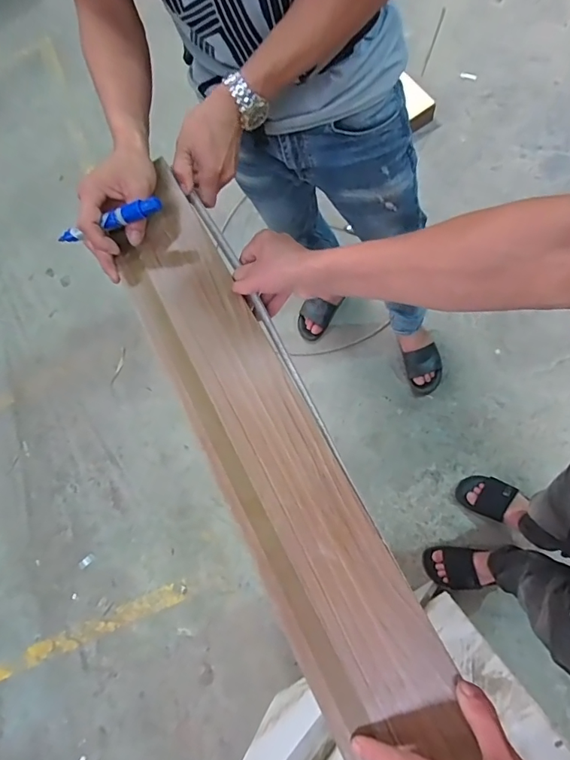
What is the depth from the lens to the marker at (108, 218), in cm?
53.3
